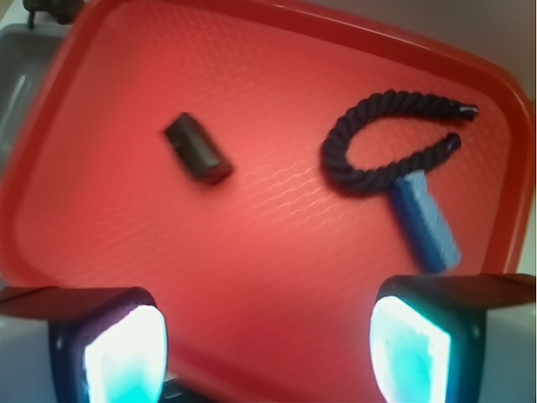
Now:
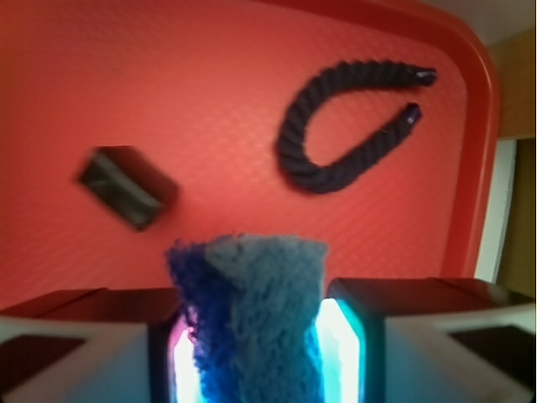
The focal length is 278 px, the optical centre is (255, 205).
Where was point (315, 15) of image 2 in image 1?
[374, 54]
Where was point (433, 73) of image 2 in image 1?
[474, 109]
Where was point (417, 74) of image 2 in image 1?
[459, 108]
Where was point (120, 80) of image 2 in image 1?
[211, 81]
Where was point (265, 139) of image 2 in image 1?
[313, 143]
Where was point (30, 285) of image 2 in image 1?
[97, 220]
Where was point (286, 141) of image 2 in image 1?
[330, 143]
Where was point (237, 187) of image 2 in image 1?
[281, 177]
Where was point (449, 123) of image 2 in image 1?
[491, 160]
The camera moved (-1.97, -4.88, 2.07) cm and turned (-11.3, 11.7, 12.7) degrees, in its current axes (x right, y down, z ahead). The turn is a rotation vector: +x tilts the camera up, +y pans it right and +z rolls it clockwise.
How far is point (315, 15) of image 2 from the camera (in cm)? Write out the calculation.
In image 1: (374, 54)
Lens distortion: too large to triangulate
Depth by eye ≈ 17.3 cm
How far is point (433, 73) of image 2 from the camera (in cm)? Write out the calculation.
In image 1: (474, 109)
Lens distortion: too large to triangulate
Depth by eye ≈ 16.9 cm
